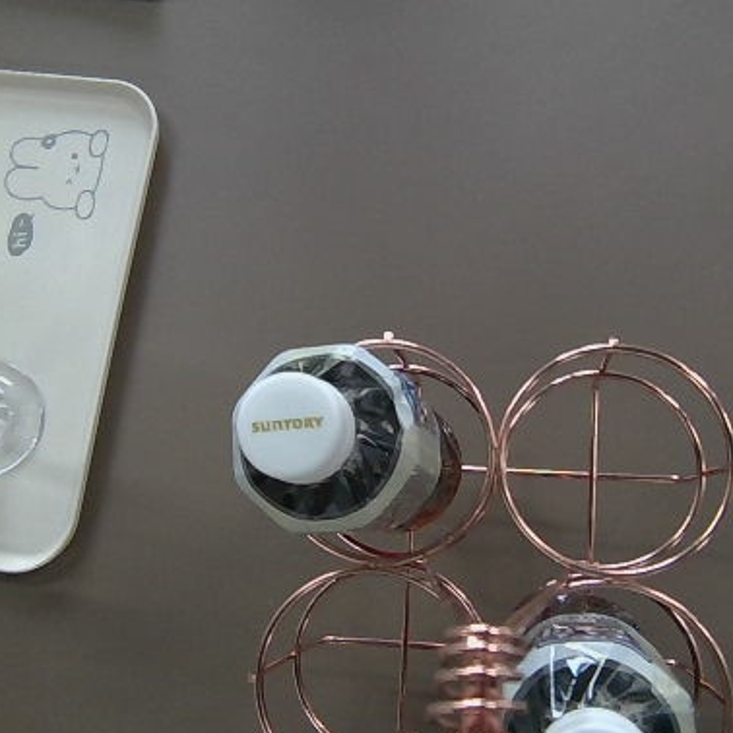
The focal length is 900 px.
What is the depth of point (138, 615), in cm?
51.6
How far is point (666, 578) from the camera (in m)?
0.490
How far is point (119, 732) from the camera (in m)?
0.505
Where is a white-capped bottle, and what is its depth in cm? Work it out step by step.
Location: (324, 414)
Edges: (344, 345), (348, 529)
Size in pixels = √((348 - 344)² + (529 - 345)²) = 184 px
Physical size ≈ 6.2 cm
Depth = focal length · physical size / size in pixels = 900 · 6.2 / 184 = 30.3 cm
